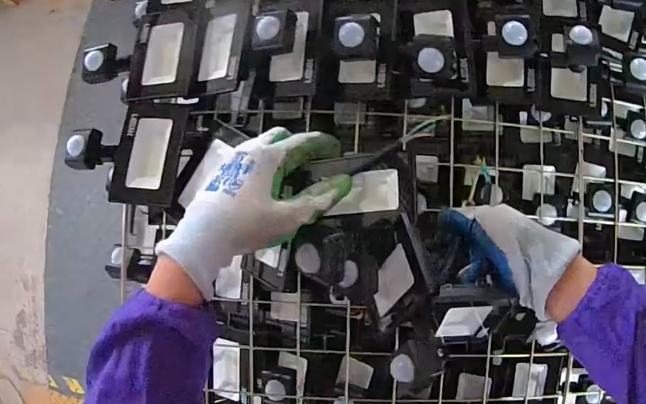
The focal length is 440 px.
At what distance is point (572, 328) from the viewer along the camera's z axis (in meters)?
0.284

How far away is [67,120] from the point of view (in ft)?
4.471

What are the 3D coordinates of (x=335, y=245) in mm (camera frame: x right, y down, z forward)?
(10, 33, 329)

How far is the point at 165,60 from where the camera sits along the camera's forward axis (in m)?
0.439

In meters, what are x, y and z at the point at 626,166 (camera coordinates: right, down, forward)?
(0.409, -0.062, 0.488)

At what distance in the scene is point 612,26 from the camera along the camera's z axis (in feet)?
1.333

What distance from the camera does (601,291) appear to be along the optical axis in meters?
0.273

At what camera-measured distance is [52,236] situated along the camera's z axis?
133.1 centimetres

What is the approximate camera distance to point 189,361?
0.292 metres

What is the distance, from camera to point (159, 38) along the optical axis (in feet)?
1.447

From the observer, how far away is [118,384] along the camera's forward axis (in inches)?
10.47

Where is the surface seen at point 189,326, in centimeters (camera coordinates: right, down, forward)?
(-9.4, 8.4, 28.6)
